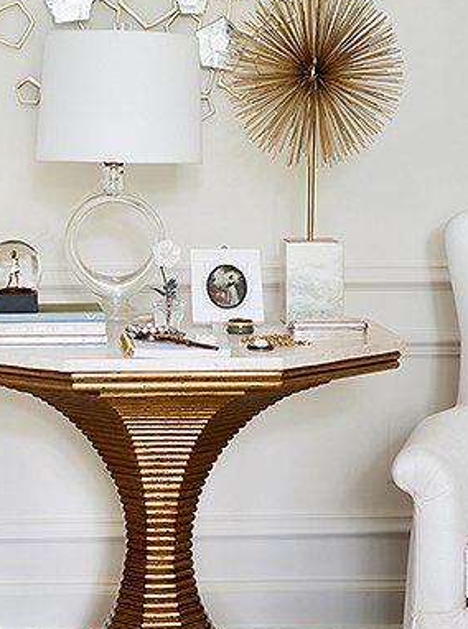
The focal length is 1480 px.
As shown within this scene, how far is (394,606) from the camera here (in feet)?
10.9

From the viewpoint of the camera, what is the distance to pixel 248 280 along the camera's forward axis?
285 centimetres

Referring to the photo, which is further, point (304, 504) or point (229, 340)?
point (304, 504)

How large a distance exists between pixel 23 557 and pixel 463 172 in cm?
129

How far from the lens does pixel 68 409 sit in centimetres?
270

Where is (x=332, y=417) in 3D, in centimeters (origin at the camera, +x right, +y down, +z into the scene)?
(22, 23, 330)

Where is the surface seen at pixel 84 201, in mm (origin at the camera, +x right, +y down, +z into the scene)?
(-293, -222, 2896)

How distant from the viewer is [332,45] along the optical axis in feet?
9.45

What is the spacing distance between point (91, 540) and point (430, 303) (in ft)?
2.98

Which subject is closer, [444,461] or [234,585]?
[444,461]

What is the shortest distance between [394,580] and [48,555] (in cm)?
77

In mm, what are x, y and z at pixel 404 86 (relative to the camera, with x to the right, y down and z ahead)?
(374, -500, 3245)

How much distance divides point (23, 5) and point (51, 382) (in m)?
1.04

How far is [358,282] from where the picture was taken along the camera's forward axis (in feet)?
10.7

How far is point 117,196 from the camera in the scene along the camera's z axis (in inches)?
114

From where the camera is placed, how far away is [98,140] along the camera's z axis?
2694 mm

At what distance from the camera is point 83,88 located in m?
2.70

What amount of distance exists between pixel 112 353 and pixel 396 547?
3.45 feet

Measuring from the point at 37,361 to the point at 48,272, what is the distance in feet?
2.38

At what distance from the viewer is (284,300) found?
2.91 m

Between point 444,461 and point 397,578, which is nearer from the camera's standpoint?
point 444,461
